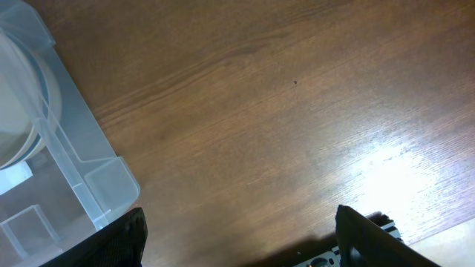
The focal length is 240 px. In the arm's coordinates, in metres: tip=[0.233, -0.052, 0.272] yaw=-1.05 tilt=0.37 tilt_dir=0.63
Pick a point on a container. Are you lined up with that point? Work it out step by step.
Container: at (50, 213)
Where the gripper would land: (243, 144)
Error right in the picture ≈ -0.323 m
Error up in the picture ≈ -0.123 m
Picture right, in the arm's axes = (cos(yaw), sin(yaw)) = (cos(-1.05), sin(-1.05)) = (0.498, -0.867)
Picture up, in the arm's axes = (-sin(yaw), cos(yaw)) = (0.867, 0.498)
Move = error right × picture right + error up × picture up = -0.323 × (0.498, -0.867) + (-0.123) × (0.867, 0.498) = (-0.267, 0.219) m
New position = tip + move = (0.233, -0.052) + (-0.267, 0.219) = (-0.034, 0.167) m
Distance to move = √((-0.267)² + 0.219²) = 0.345 m
Lined up (within 0.02 m)? 0.345 ≥ 0.02, so no
